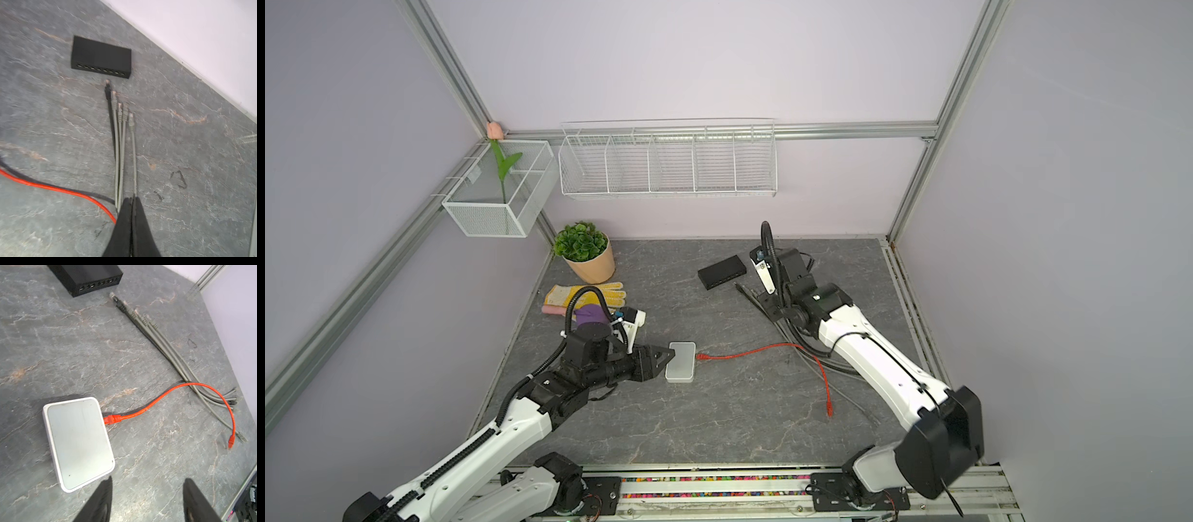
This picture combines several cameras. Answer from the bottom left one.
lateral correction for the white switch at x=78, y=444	left
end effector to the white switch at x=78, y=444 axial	0.096 m
